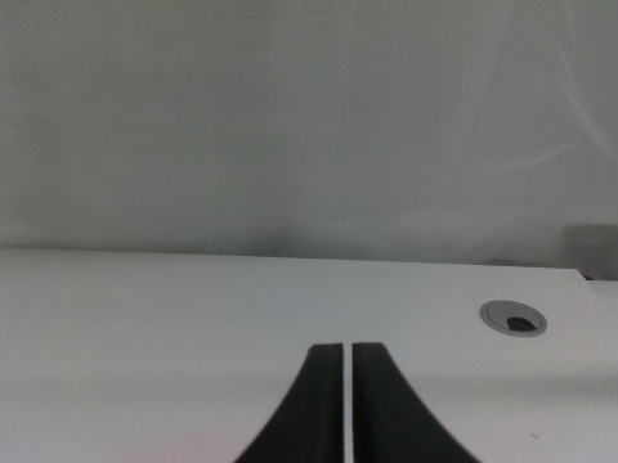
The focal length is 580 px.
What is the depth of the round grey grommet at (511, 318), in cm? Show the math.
Actual size: about 5.7 cm
Edge pixels: (480, 312), (545, 325)
Apparent size = sqrt((545 - 480)^2 + (325 - 312)^2) = 66 px
Distance = focal length * actual size / apparent size = 580 * 5.7 / 66 = 50.1 cm
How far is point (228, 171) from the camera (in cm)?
57.5
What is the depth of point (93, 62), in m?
0.511
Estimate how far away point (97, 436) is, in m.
0.359
